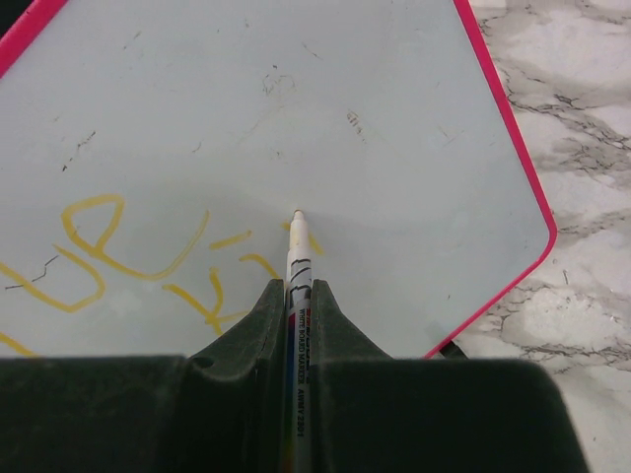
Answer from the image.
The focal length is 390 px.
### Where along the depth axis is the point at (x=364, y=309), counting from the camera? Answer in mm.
The z-distance from the camera to the point at (x=364, y=309) is 238 mm.

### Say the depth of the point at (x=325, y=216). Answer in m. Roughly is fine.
From the lens, the point at (x=325, y=216) is about 0.19 m away.

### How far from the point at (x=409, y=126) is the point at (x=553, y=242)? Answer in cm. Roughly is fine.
Taking depth into account, the point at (x=553, y=242) and the point at (x=409, y=126) are 17 cm apart.

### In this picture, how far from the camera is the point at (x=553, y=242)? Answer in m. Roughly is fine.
The distance between the lens and the point at (x=553, y=242) is 0.27 m.

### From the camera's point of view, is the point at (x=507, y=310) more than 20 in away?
No.

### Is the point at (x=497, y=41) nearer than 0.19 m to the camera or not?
No.

